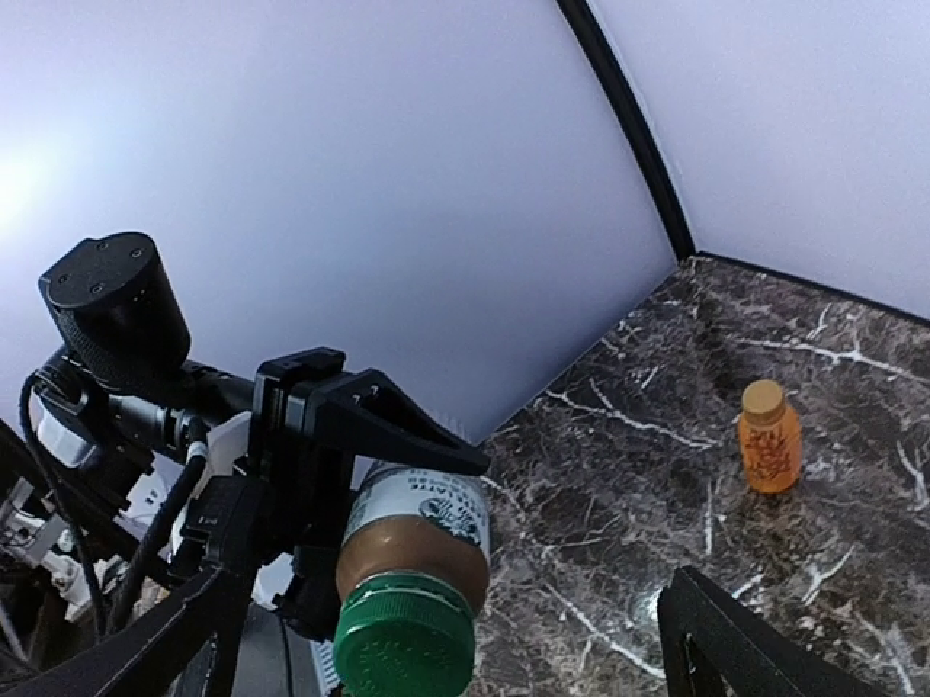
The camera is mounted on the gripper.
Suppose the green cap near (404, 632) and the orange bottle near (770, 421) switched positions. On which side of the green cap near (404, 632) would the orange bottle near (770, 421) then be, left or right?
left
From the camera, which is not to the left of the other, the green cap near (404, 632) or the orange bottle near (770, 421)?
the orange bottle
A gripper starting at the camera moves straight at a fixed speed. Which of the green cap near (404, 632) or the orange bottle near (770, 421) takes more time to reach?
the orange bottle
